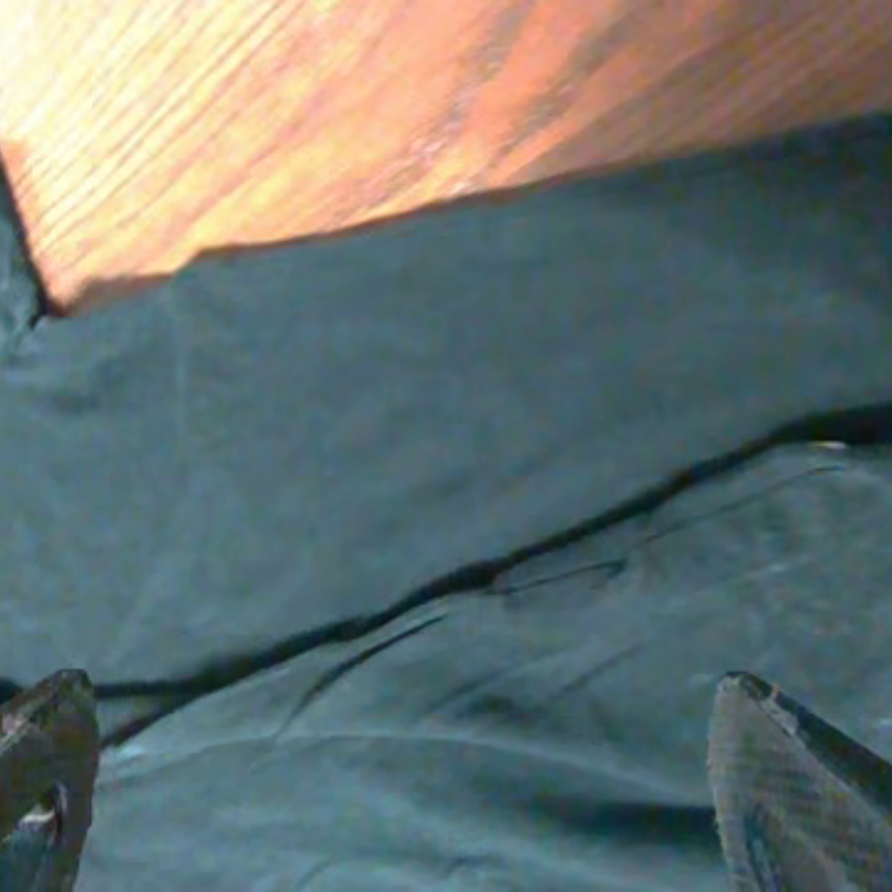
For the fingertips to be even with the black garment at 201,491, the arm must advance 6.7 inches.
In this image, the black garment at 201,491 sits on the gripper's left.
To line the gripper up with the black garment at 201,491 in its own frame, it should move 2.7 inches to the left and 2.3 inches down.
